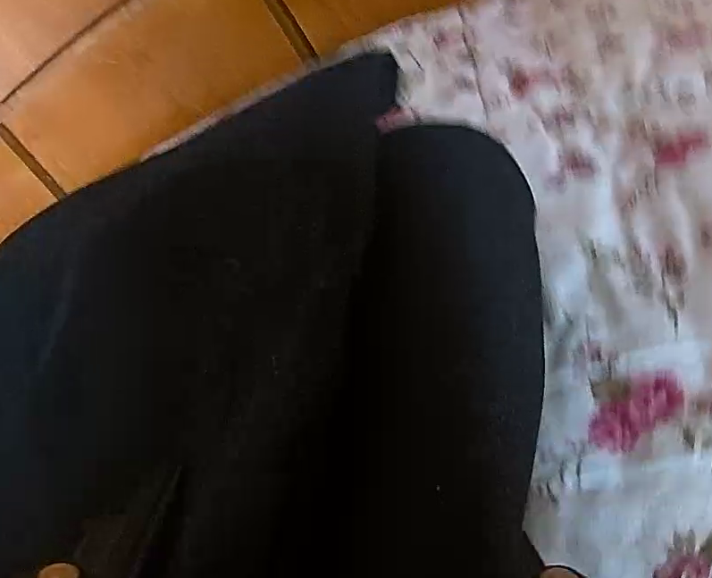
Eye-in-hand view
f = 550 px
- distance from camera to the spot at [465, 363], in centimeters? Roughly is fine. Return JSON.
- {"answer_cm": 13}
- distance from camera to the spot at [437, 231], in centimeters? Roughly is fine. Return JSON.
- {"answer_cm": 16}
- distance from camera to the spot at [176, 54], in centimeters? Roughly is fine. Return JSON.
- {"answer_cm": 52}
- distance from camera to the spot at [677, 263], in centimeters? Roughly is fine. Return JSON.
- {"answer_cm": 17}
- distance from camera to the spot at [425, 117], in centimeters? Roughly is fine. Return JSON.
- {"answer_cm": 31}
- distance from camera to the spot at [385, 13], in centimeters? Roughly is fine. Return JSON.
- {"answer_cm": 48}
